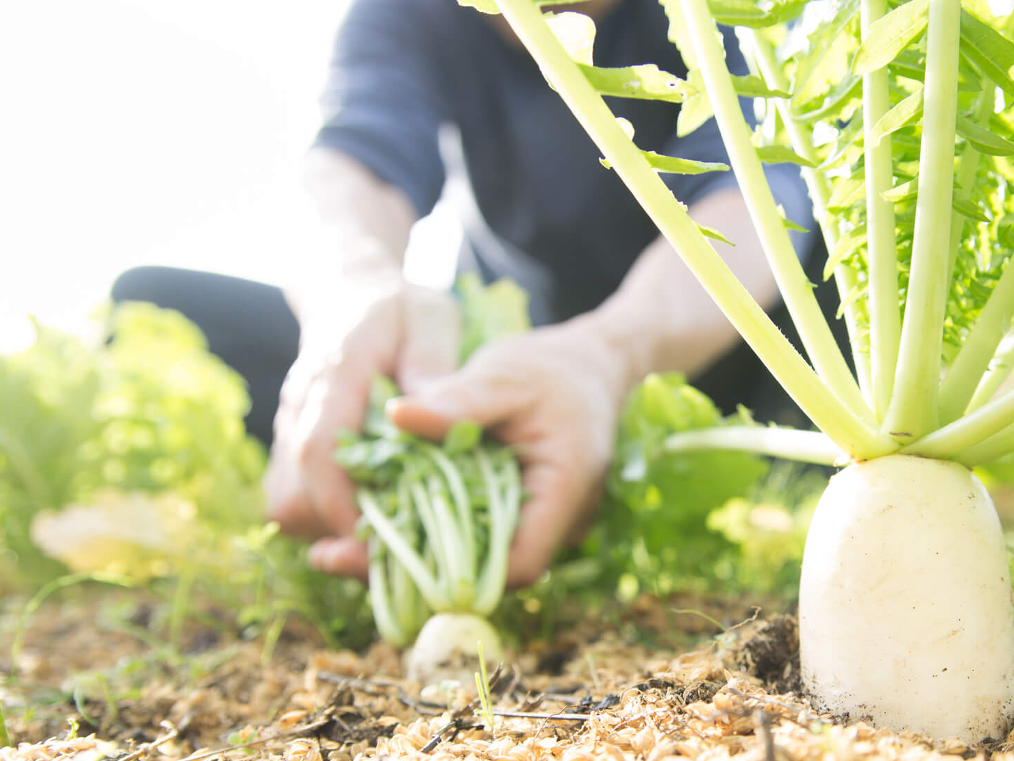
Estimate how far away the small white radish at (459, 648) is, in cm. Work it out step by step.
Endpoints: (406, 654), (503, 654)
True span: about 4.8 cm
Apparent span = 503 - 406 = 97 px
Focal length: about 1640 px
Distance from the camera = focal length * true span / apparent span = 1640 * 4.8 / 97 = 81.2 cm
